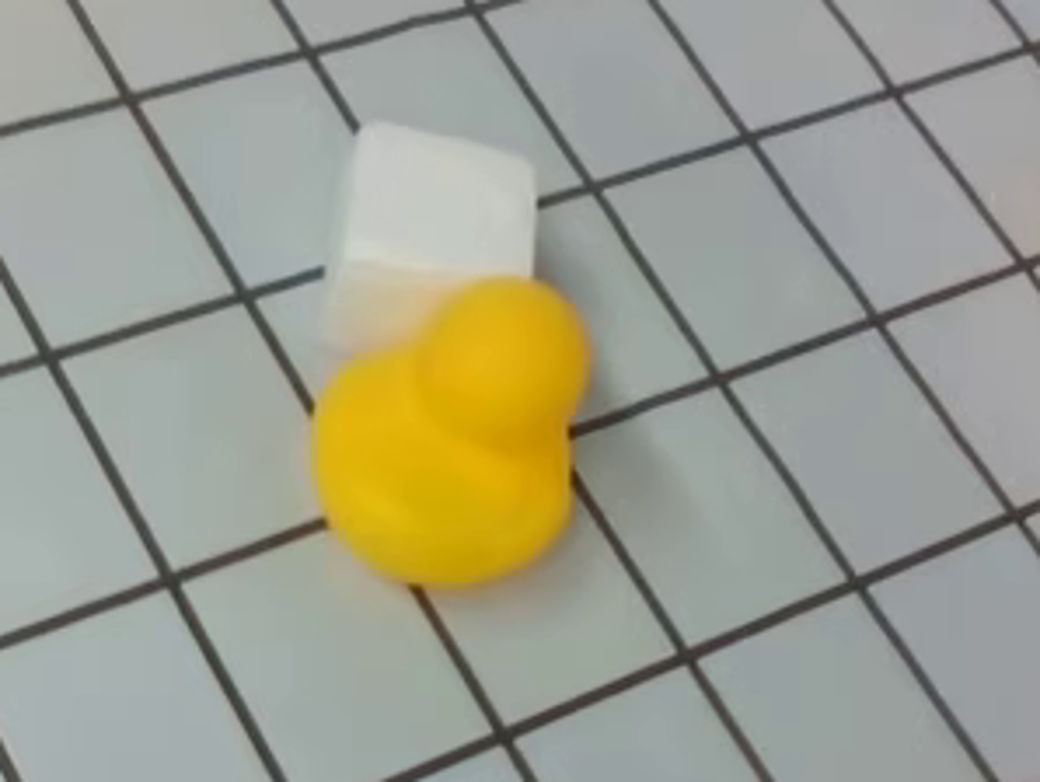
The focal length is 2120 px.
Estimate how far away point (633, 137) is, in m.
0.421
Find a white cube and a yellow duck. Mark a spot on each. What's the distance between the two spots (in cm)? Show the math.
White cube: pixel (434, 207), depth ≈ 36.6 cm
Yellow duck: pixel (441, 434), depth ≈ 34.7 cm
Gap across the image ≈ 4.1 cm
Depth gap = 36.6 − 34.7 = 1.9 cm
Distance = √(gap across the image² + depth gap²) = √(4.1² + 1.9²) = 4.5 cm
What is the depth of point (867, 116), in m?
0.440
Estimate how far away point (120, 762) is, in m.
0.333
